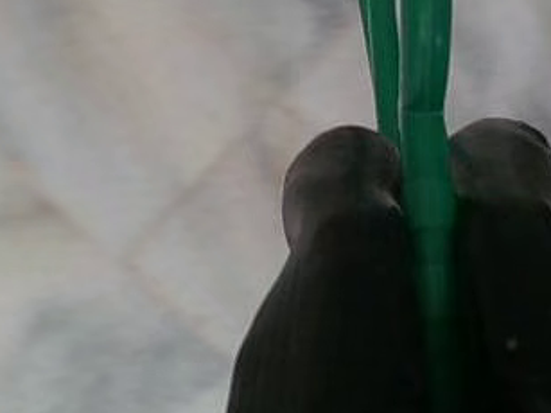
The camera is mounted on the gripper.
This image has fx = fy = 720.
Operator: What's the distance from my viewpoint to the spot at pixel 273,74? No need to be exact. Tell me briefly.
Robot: It's roughly 61cm from the lens.
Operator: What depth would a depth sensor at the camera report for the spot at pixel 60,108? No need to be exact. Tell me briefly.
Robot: 63cm.
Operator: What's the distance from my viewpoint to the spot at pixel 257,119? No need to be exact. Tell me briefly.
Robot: That's 62cm.
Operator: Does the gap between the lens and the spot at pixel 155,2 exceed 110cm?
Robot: No.
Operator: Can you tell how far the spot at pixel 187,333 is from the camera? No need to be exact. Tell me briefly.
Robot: Depth: 67cm.
